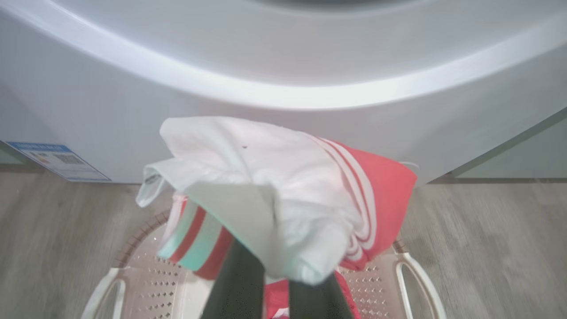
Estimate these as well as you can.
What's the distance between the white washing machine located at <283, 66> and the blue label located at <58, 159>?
32.0 centimeters.
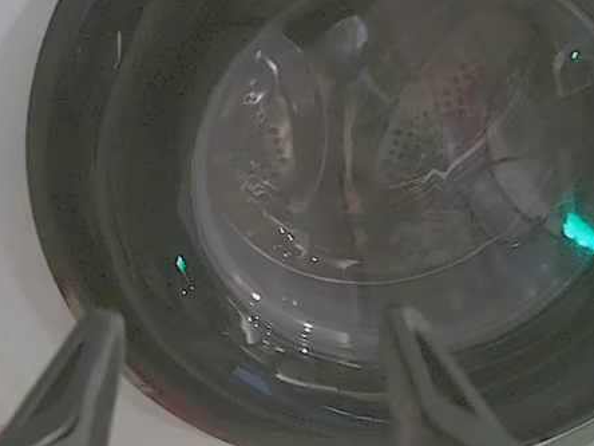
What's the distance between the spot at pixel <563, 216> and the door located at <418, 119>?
13.5 centimeters.
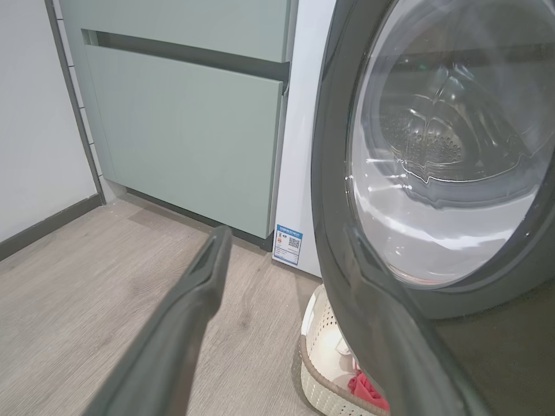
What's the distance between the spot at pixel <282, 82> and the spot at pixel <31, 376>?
72.3 centimeters.
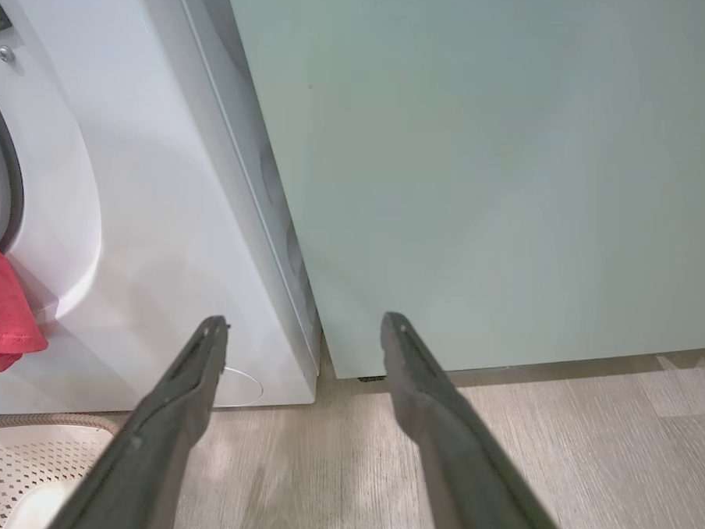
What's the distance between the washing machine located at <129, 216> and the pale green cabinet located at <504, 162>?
25.5 centimeters.
